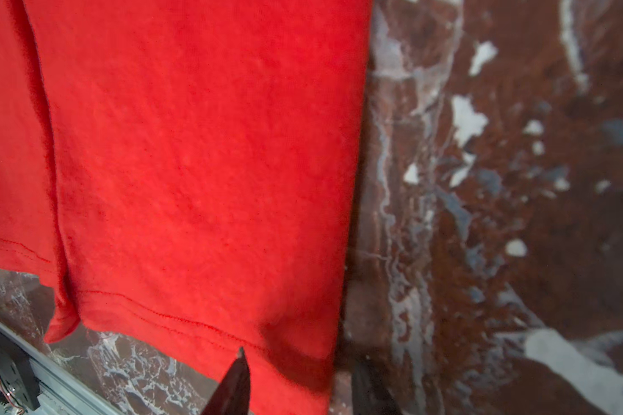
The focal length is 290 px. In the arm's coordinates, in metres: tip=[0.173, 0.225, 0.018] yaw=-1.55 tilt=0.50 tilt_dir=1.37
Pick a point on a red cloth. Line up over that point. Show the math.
Red cloth: pixel (202, 56)
Spot straight below the gripper: (300, 362)
Error right in the picture ≈ -0.032 m
Error up in the picture ≈ 0.090 m
Picture right, in the arm's axes = (cos(yaw), sin(yaw)) = (cos(-1.55), sin(-1.55)) = (0.021, -1.000)
Picture up, in the arm's axes = (-sin(yaw), cos(yaw)) = (1.000, 0.021)
Move = error right × picture right + error up × picture up = -0.032 × (0.021, -1.000) + 0.090 × (1.000, 0.021) = (0.089, 0.034) m
Goal = tip + move = (0.173, 0.225) + (0.089, 0.034) = (0.262, 0.259) m
Length of the move = √(0.089² + 0.034²) = 0.095 m
Lined up before the move (within 0.02 m)? 0.095 ≥ 0.02, so no
